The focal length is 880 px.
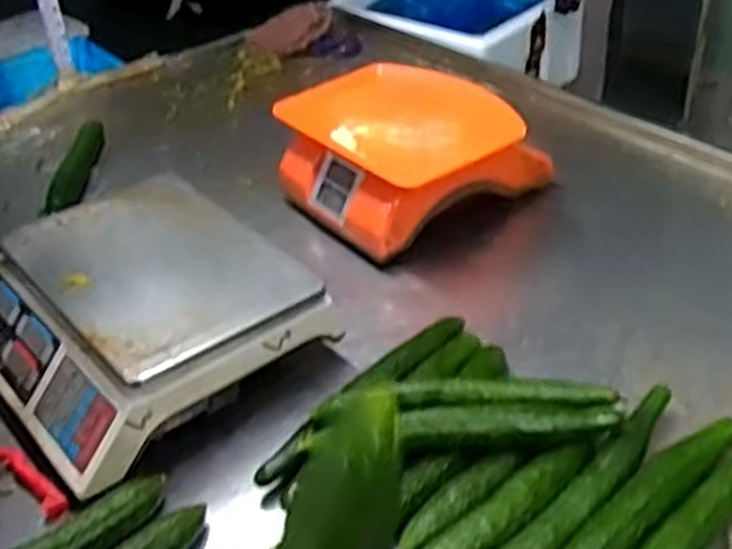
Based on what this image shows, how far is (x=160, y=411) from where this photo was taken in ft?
2.67

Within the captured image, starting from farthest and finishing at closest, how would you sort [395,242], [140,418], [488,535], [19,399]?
[395,242]
[19,399]
[140,418]
[488,535]

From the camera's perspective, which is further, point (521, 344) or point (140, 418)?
point (521, 344)

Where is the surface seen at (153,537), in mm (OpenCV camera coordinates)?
(-185, 229, 763)

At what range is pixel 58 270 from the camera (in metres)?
0.94

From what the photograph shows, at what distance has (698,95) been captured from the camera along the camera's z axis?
1769 mm

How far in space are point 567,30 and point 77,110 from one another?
101.1cm

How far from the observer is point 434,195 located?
1.08 meters

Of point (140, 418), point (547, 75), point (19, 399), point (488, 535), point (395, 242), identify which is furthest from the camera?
point (547, 75)

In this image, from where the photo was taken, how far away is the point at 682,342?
3.139ft

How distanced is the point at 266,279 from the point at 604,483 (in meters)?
0.45

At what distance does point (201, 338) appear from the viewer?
2.696ft

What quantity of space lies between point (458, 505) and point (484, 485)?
0.102 ft

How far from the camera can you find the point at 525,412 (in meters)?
0.79

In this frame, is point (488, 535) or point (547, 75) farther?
point (547, 75)

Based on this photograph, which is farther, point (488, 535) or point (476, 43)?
point (476, 43)

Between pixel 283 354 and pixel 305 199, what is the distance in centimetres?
34.7

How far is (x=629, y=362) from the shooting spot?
3.068 ft

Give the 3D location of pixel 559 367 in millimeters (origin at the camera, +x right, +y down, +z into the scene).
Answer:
(200, 97, 928)

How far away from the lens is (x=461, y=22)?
6.714ft

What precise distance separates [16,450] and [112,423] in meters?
0.13

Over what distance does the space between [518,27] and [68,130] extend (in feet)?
2.86

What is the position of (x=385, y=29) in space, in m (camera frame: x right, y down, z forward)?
(0.040, -0.500, 1.811)
